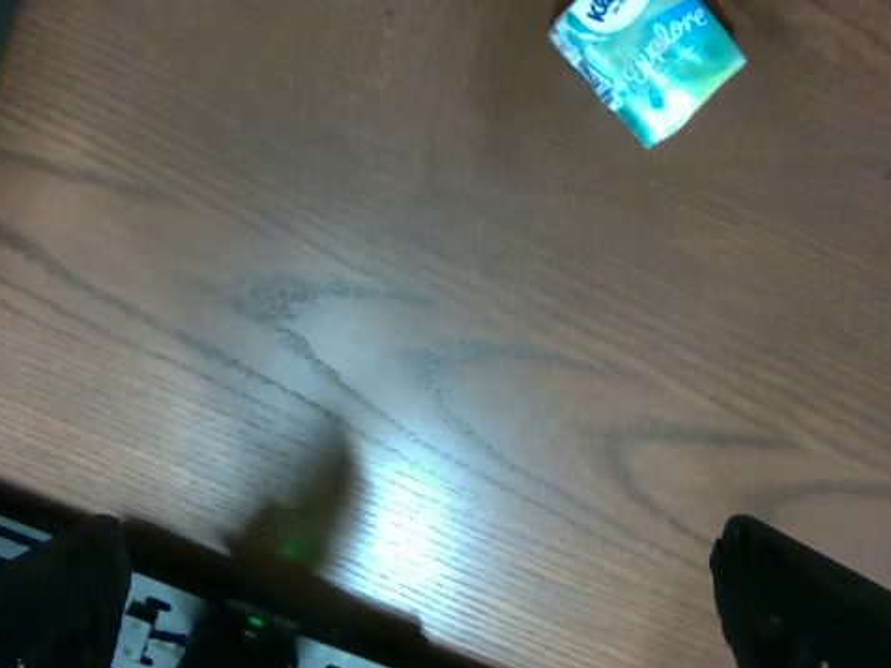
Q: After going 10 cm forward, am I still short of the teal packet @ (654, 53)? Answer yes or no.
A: Yes
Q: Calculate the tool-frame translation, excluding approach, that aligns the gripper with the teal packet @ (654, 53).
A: 107 mm right, 68 mm up
